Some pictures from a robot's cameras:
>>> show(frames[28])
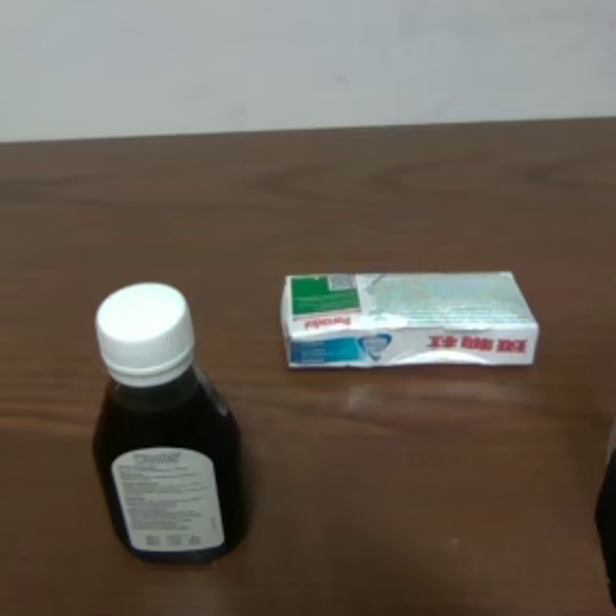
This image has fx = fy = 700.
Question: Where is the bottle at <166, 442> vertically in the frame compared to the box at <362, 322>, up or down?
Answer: Down

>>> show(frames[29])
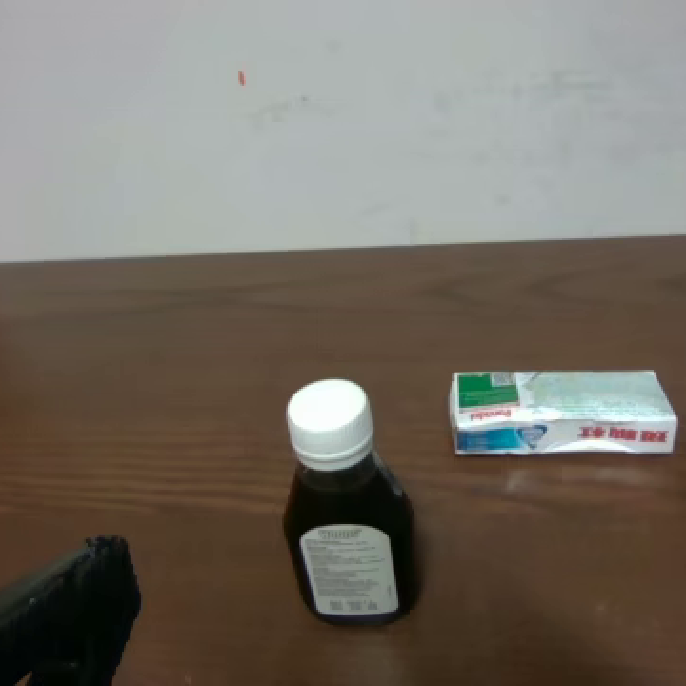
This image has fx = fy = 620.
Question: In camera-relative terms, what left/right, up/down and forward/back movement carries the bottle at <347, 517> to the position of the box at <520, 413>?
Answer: 8 centimetres right, 3 centimetres up, 10 centimetres forward

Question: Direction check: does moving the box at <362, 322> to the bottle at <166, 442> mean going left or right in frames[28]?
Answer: Left

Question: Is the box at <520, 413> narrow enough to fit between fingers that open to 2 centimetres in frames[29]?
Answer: No

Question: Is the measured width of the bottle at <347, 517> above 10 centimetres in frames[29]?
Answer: No

